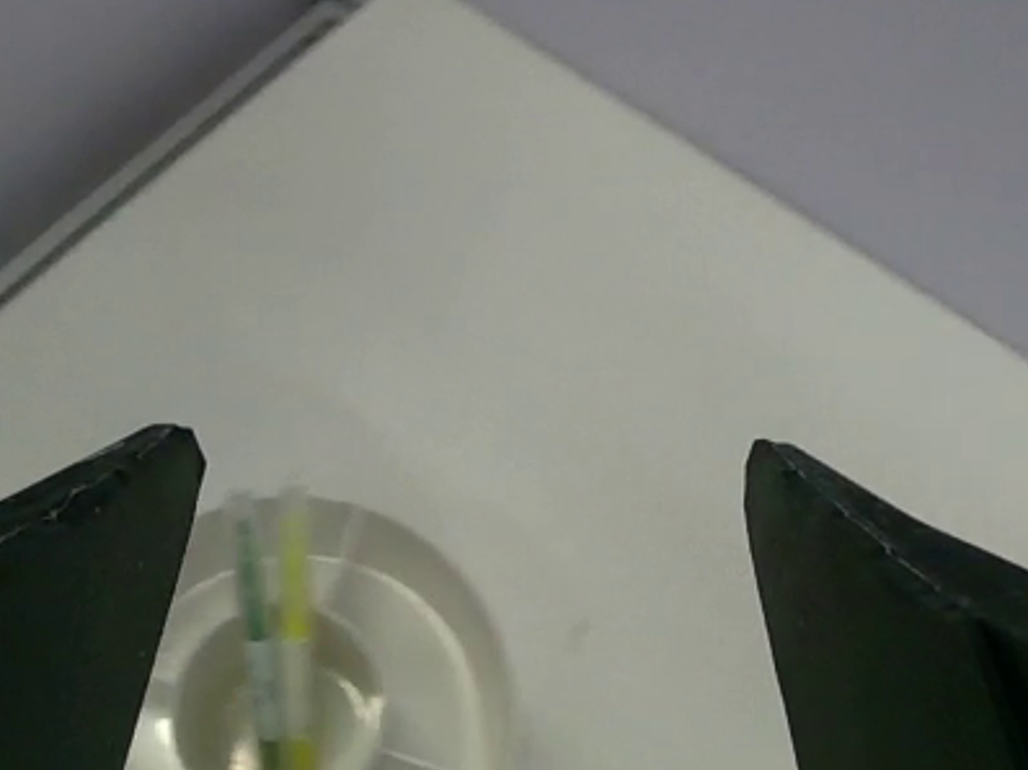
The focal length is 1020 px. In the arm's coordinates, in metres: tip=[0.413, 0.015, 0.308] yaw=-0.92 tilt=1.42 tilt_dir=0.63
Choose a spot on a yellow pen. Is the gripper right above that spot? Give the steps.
Yellow pen: at (303, 621)
Spot straight below the gripper: (380, 697)
Offset right in the image ≈ -0.024 m
Offset up in the image ≈ 0.020 m
Image right, in the arm's axes = (cos(yaw), sin(yaw)) = (cos(-0.92), sin(-0.92)) = (0.606, -0.796)
Image up, in the arm's axes = (-sin(yaw), cos(yaw)) = (0.796, 0.606)
Move = offset right * image right + offset up * image up = -0.024 * (0.606, -0.796) + 0.020 * (0.796, 0.606) = (0.001, 0.031) m
New position = tip + move = (0.413, 0.015) + (0.001, 0.031) = (0.414, 0.046) m
Distance to move = sqrt(0.001^2 + 0.031^2) = 0.031 m
Lined up (within 0.02 m)? 0.031 >= 0.02, so no
